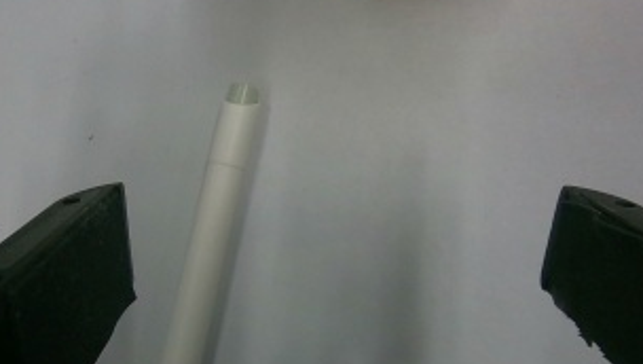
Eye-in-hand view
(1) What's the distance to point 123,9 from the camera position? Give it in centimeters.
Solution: 17.0 centimeters
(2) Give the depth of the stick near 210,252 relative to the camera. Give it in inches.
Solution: 5.8 inches
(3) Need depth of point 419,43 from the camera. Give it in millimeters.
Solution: 163 millimeters
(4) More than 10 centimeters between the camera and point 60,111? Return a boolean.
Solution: true
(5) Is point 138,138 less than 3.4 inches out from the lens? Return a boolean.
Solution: false
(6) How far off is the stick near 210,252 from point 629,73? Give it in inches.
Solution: 6.0 inches
